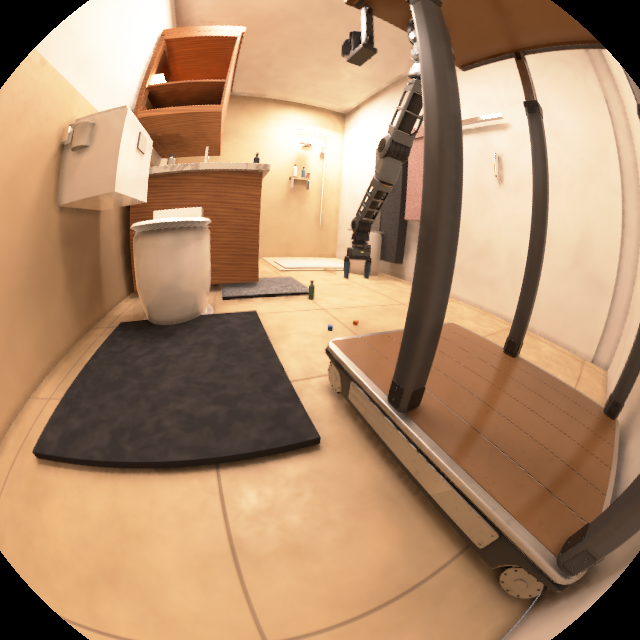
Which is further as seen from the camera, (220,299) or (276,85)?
(276,85)

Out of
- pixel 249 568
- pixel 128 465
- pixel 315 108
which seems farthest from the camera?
pixel 315 108

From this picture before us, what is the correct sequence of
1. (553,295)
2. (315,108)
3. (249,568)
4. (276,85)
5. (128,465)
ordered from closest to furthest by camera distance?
(249,568)
(128,465)
(553,295)
(276,85)
(315,108)

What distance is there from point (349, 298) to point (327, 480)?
51.19 inches

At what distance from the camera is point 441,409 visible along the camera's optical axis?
0.378 meters

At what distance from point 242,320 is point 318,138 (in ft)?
11.770

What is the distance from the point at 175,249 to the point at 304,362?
0.674m

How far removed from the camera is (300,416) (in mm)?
507

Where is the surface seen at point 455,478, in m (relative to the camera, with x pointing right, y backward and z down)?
(0.188, -0.241, 0.220)

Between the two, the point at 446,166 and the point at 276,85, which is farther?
the point at 276,85

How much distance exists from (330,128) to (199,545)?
4541 millimetres

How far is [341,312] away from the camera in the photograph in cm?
129.8

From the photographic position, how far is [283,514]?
301 millimetres

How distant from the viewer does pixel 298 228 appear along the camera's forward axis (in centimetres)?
353.6

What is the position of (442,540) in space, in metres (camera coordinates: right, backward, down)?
(0.205, -0.236, 0.368)

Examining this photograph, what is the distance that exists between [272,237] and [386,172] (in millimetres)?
2994

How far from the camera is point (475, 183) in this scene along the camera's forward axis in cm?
144.8

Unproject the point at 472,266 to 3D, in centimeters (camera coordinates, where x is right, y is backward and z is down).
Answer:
(126.4, -165.8, -44.4)

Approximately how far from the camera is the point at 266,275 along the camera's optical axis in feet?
7.163

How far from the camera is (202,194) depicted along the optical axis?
1.295m

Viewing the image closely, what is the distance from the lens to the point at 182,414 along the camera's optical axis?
0.457 metres

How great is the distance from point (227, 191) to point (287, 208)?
7.120ft

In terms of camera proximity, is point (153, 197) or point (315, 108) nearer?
point (153, 197)
